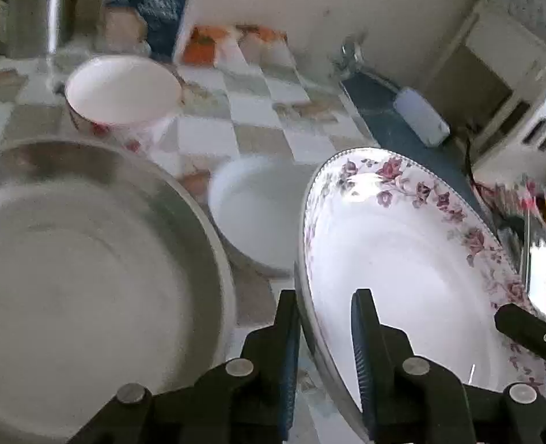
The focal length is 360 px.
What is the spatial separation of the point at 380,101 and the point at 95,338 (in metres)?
0.593

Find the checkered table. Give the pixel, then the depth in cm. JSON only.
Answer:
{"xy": [266, 102], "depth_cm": 46.6}

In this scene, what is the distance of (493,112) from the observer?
2.722 ft

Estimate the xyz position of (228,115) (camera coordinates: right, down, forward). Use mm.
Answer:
(-57, -129, 419)

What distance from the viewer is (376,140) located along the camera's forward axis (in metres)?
0.509

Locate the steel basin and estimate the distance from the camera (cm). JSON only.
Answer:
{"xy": [59, 292], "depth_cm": 20.2}

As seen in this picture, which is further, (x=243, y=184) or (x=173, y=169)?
(x=173, y=169)

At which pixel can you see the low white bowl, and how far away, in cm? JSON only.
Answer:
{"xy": [260, 223], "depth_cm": 30.6}

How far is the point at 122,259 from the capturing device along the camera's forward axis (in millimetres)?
233

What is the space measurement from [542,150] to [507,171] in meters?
0.126

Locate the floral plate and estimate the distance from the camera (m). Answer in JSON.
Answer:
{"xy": [410, 252], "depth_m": 0.187}

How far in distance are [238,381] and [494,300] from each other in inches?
7.28

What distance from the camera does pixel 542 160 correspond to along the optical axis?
60.6 centimetres

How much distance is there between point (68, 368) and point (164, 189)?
0.142 m

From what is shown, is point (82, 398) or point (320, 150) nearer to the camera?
point (82, 398)

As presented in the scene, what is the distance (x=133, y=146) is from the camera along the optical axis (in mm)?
291

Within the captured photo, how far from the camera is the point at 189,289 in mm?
234

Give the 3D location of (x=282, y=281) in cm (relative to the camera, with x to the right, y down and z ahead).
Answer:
(0.8, 5.2, 30.5)

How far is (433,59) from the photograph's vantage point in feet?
2.203

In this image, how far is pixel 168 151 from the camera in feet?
1.145

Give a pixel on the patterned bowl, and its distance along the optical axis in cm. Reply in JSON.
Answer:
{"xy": [125, 96], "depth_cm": 32.8}
